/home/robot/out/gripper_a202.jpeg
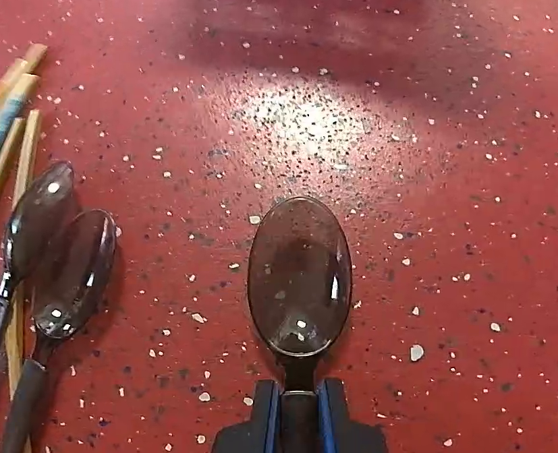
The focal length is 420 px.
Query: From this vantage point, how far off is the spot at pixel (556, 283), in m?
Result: 0.128 metres
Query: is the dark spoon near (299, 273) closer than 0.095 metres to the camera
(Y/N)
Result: N
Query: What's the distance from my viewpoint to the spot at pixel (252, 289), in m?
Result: 0.130 metres
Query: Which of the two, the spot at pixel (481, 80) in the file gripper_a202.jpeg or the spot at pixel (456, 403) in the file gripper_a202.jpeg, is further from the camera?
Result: the spot at pixel (481, 80) in the file gripper_a202.jpeg
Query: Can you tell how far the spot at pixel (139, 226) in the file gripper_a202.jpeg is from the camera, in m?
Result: 0.154 metres
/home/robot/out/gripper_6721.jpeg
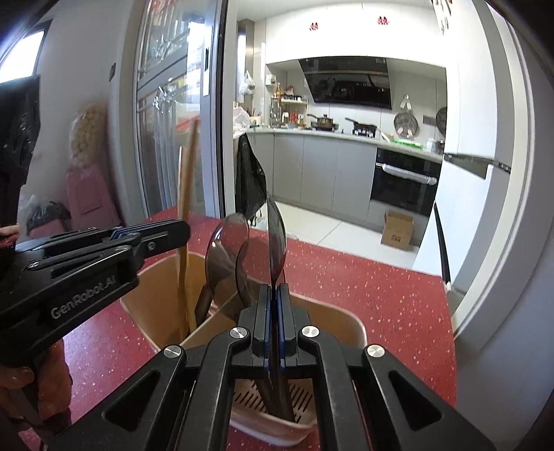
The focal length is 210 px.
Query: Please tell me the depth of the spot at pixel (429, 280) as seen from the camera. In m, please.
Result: 0.328 metres
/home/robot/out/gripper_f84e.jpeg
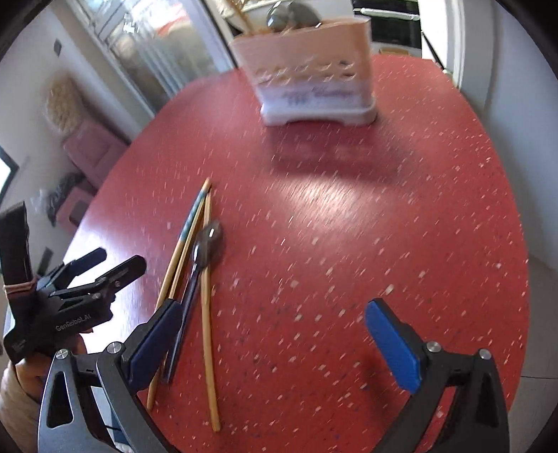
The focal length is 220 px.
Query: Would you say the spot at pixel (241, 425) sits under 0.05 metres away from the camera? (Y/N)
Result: N
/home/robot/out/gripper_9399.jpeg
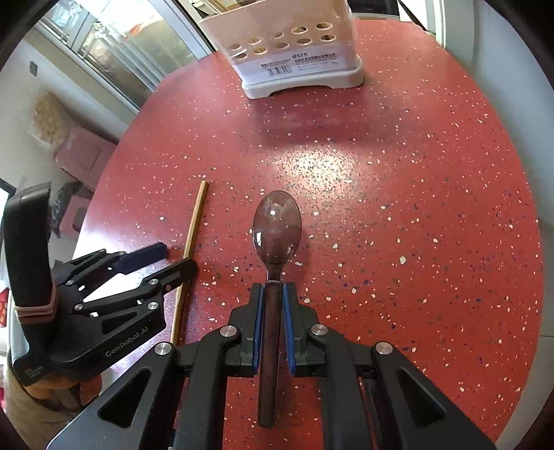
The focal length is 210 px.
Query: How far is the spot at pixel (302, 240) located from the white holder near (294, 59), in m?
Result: 0.193 metres
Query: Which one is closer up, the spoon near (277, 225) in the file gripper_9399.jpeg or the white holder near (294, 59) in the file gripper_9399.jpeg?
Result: the spoon
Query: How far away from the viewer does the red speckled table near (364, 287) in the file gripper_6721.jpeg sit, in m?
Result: 0.326 metres
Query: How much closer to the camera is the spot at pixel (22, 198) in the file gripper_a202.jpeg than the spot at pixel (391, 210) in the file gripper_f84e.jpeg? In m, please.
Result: 0.023 metres
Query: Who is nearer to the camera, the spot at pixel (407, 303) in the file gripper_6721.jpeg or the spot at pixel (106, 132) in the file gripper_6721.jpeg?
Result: the spot at pixel (407, 303) in the file gripper_6721.jpeg
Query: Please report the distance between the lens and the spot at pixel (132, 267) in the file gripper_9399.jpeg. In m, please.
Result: 0.172 metres
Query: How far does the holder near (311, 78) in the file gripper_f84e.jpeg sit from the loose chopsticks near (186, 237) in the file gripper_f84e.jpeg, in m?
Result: 0.224 metres
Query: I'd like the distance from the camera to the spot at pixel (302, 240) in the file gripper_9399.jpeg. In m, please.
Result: 0.155 metres
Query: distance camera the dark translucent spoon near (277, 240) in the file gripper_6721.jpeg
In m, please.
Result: 0.127 metres
